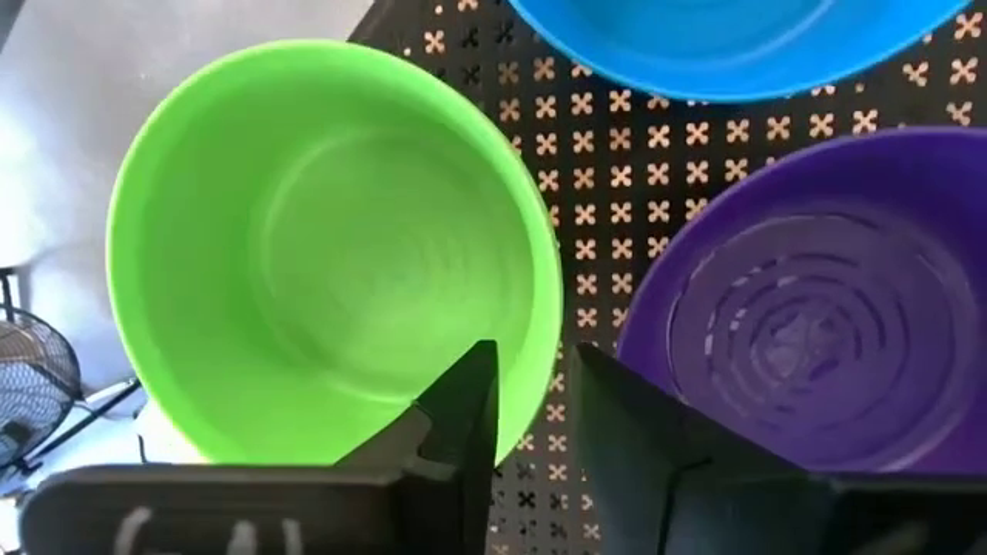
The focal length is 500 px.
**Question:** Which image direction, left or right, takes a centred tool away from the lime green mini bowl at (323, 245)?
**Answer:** Right

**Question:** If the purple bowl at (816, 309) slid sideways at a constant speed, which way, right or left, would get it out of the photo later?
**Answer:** Left

